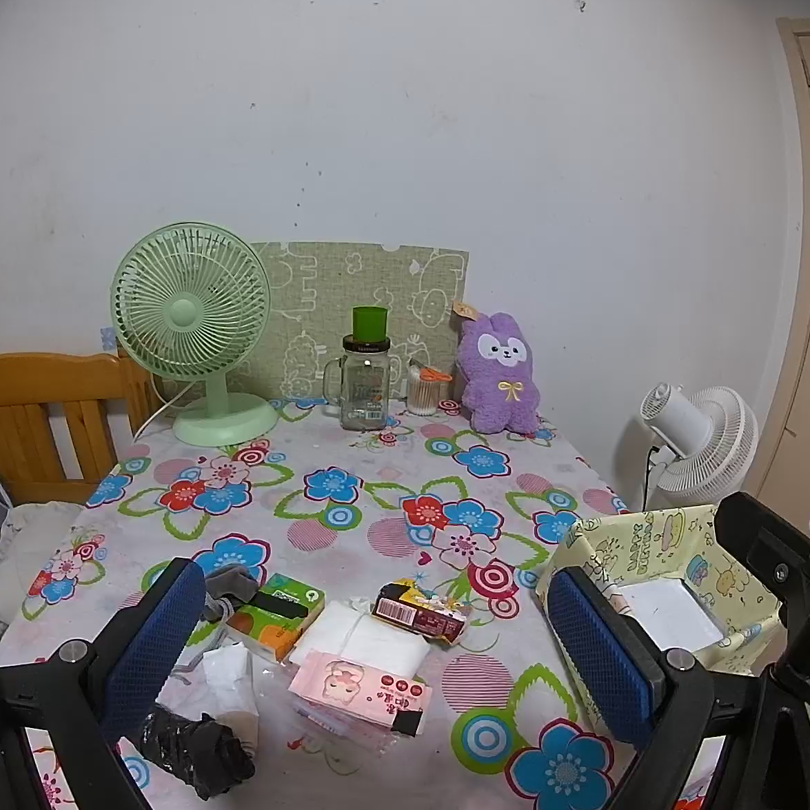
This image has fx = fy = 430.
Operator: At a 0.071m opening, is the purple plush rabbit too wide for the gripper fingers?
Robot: yes
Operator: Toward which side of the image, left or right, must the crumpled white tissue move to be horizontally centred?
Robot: right
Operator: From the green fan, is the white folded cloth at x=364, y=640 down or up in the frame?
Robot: down
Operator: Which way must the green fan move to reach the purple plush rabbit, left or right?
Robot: right
